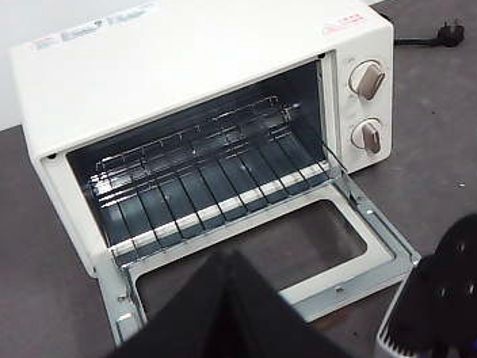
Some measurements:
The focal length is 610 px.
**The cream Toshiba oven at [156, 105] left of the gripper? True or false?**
true

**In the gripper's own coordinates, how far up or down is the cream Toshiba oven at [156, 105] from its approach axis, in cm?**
down: 8.8 cm

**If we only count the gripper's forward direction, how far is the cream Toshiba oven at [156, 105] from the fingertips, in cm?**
42.9 cm

